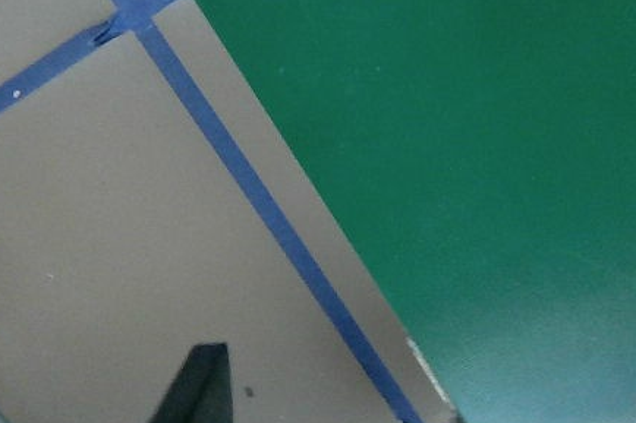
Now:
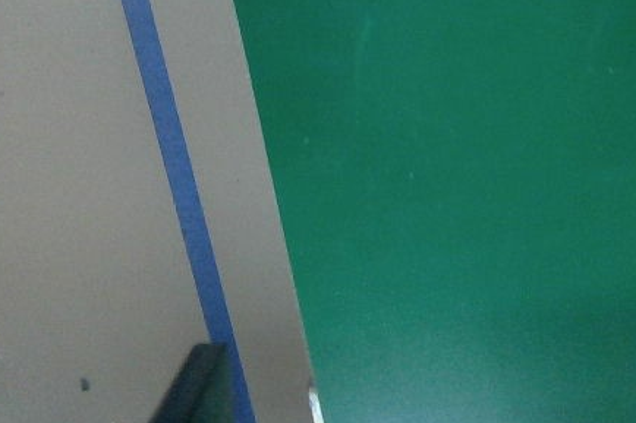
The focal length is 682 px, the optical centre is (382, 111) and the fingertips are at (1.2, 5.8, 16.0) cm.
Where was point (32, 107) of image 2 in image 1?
[131, 187]
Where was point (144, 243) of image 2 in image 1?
[255, 265]
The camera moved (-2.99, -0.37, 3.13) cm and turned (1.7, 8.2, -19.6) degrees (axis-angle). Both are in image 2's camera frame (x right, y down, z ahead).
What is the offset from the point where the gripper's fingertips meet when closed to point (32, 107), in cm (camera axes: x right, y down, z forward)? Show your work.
Match in image 1: (131, 187)
Lens distortion: small
With the camera's turn undone = (131, 187) rotated by (-1.7, -8.2, 19.6) degrees = (-1, 101)
Disparity in x = -1 - 32 = -33 px
Pixels from centre = -1 - 382 = -383 px
Depth = (focal length · move right - pixels from centre · move ahead) / disparity = (682 · (-2.99) - (-383) · 3.13) / (-33) = (-2039.18 - (-1198.79)) / (-33) = -840.39 / (-33) = 25.5 cm
Right of the camera = (x - centre x) · depth / focal length = (32 - 382) · 25.5 / 682 = -13.1 cm
Down from the camera = (y - centre y) · depth / focal length = (107 - 111) · 25.5 / 682 = -0.1 cm
Offset = (right, down, depth) - fingertips = (-13.1, -0.1, 25.5) - (1.2, 5.8, 16.0) = (-14.3, -5.9, 9.5) cm
Would closing now pinch that exact spot? no
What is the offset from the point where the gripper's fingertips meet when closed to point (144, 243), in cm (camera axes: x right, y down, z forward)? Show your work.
Match in image 1: (255, 265)
Lens distortion: small
With the camera's turn undone = (255, 265) rotated by (-1.7, -8.2, 19.6) degrees = (100, 222)
Disparity in x = 100 - 144 = -44 px
Pixels from centre = 100 - 382 = -282 px
Depth = (focal length · move right - pixels from centre · move ahead) / disparity = (682 · (-2.99) - (-282) · 3.13) / (-44) = (-2039.18 - (-882.66)) / (-44) = -1156.52 / (-44) = 26.3 cm
Right of the camera = (x - centre x) · depth / focal length = (144 - 382) · 26.3 / 682 = -9.2 cm
Down from the camera = (y - centre y) · depth / focal length = (243 - 111) · 26.3 / 682 = 5.1 cm
Offset = (right, down, depth) - fingertips = (-9.2, 5.1, 26.3) - (1.2, 5.8, 16.0) = (-10.4, -0.7, 10.3) cm
Would closing now pinch that exact spot? no
